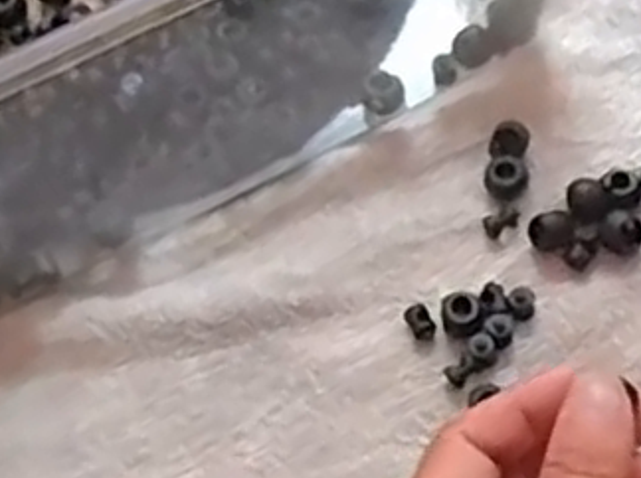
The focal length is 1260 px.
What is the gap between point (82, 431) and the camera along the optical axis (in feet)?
1.40

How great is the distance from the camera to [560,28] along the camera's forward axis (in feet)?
1.55

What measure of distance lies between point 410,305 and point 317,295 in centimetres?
3.3

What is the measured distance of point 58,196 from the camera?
44.4 cm

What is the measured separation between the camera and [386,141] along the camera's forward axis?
453mm

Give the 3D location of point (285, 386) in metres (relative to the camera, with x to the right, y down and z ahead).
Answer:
(-0.012, 0.050, 0.423)

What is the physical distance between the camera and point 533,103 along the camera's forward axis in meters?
0.46

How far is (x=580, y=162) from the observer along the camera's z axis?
445mm

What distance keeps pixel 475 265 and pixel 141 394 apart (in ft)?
0.40

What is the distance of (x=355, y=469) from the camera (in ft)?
1.34

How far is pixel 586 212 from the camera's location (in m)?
0.43

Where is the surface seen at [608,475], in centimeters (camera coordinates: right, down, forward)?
(7.4, 6.0, 31.6)

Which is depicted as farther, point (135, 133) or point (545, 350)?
point (135, 133)

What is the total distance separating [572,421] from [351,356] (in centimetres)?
11.0

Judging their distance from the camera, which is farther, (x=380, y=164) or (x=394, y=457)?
(x=380, y=164)

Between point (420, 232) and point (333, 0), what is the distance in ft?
0.33

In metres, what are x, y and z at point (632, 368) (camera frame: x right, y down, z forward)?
(0.103, 0.043, 0.410)

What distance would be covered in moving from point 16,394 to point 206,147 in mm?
109

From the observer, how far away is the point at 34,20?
1.651ft

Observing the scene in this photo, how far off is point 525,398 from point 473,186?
0.376 feet

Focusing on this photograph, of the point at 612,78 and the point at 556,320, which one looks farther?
the point at 612,78
